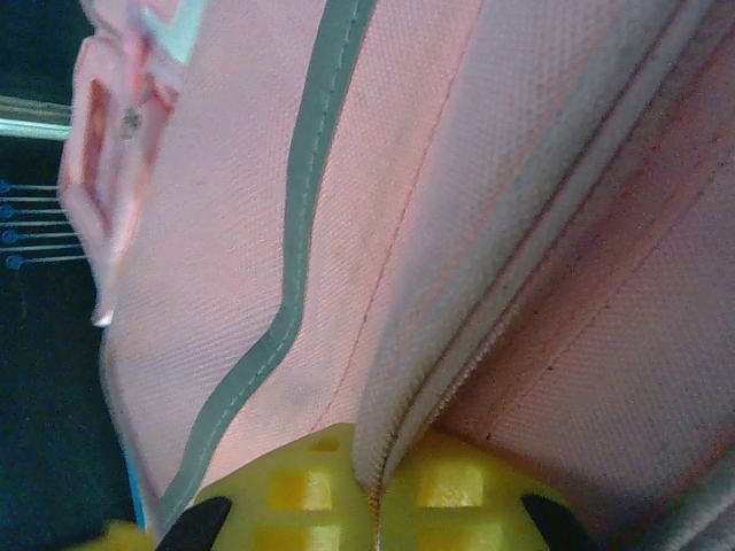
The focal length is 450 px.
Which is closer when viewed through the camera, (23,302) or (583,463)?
(583,463)

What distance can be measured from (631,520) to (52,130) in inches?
33.05

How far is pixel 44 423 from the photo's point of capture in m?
0.635

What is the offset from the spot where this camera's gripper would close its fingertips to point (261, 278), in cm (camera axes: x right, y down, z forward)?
(-3.1, -3.5, 3.2)

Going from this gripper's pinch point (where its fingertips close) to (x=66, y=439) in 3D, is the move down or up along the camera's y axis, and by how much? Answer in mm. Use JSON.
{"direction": "down", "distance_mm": 197}

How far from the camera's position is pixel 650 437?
0.067 metres

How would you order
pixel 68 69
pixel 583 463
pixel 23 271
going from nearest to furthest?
pixel 583 463
pixel 68 69
pixel 23 271

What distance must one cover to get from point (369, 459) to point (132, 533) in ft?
0.455

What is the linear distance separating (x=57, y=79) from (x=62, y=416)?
477 mm

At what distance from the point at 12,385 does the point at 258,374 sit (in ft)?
2.273

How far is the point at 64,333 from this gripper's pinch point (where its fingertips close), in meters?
0.737

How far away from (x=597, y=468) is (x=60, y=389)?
772 mm

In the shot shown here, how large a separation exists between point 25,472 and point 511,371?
2.540 feet

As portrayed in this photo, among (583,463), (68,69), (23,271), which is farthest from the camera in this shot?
(23,271)

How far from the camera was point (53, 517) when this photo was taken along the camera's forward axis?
62.6 cm

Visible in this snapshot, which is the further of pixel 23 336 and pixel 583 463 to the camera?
pixel 23 336

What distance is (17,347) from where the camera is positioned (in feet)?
2.060

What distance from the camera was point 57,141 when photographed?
69.7 cm

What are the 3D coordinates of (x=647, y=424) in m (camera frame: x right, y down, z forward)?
(0.042, 0.022, 0.067)

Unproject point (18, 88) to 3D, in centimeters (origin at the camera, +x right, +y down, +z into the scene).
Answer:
(-48.6, -26.5, 61.8)

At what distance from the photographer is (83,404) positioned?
26.38 inches

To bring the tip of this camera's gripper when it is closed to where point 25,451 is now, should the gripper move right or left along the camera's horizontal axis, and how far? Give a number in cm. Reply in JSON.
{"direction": "left", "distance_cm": 47.7}

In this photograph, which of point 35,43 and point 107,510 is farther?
point 107,510

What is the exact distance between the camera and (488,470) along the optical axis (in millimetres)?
69

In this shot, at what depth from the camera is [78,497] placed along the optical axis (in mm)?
648

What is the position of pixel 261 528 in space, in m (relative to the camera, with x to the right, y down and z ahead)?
(-0.014, 0.032, 0.058)

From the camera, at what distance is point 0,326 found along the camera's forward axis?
61.9cm
